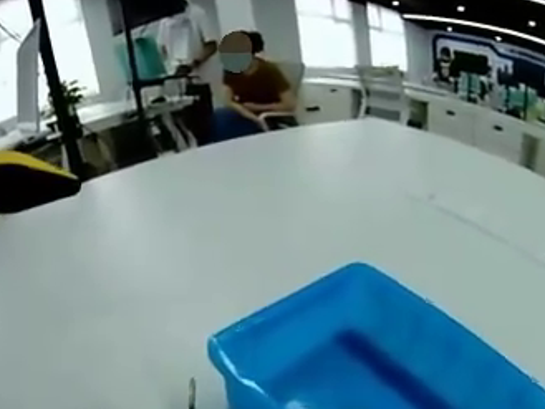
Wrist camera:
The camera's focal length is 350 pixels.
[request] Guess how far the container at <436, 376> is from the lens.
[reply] roughly 18 cm
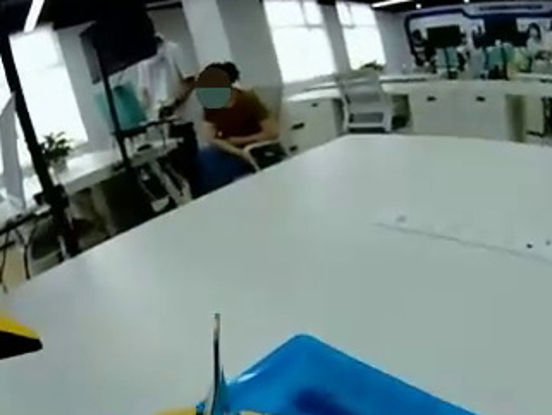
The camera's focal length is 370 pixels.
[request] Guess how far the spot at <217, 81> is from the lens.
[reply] roughly 201 cm
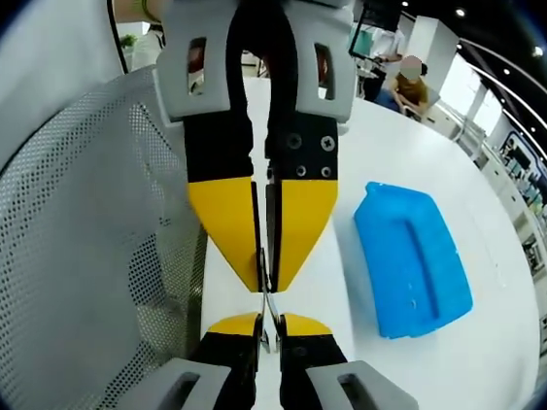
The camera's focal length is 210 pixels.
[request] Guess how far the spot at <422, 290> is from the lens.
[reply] roughly 18 cm
